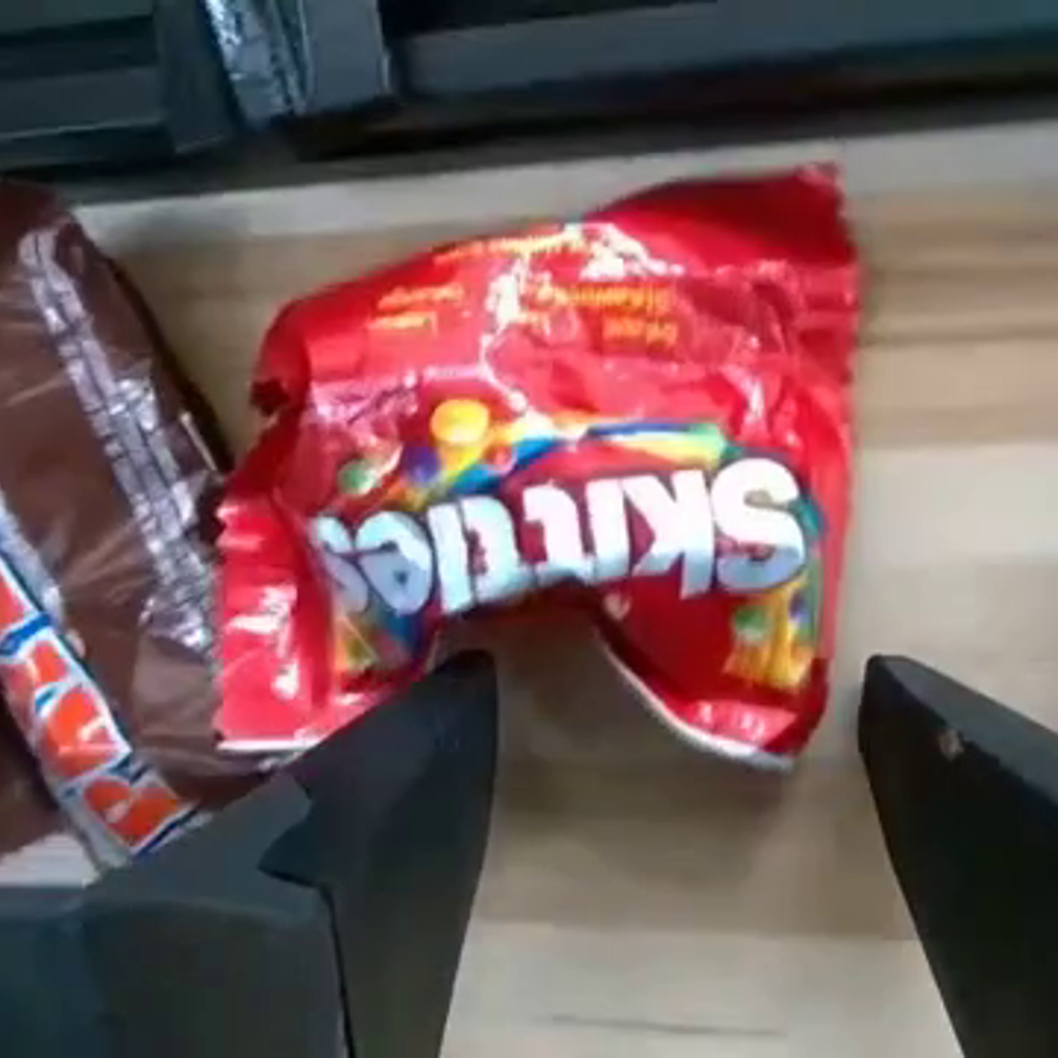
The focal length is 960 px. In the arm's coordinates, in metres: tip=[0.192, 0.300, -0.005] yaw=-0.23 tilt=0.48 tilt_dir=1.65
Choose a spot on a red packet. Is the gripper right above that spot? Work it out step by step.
Red packet: at (545, 474)
Going straight down, the gripper lands at: (693, 703)
Gap right in the picture ≈ -0.013 m
Gap up in the picture ≈ 0.024 m
Picture right, in the arm's axes = (cos(yaw), sin(yaw)) = (cos(-0.23), sin(-0.23)) = (0.974, -0.228)
Picture up, in the arm's axes = (-sin(yaw), cos(yaw)) = (0.228, 0.974)
Move = gap right × picture right + gap up × picture up = -0.013 × (0.974, -0.228) + 0.024 × (0.228, 0.974) = (-0.007, 0.026) m
Goal = tip + move = (0.192, 0.300) + (-0.007, 0.026) = (0.185, 0.326) m
Distance to move = √((-0.007)² + 0.026²) = 0.027 m
Lined up (within 0.02 m)? 0.027 ≥ 0.02, so no
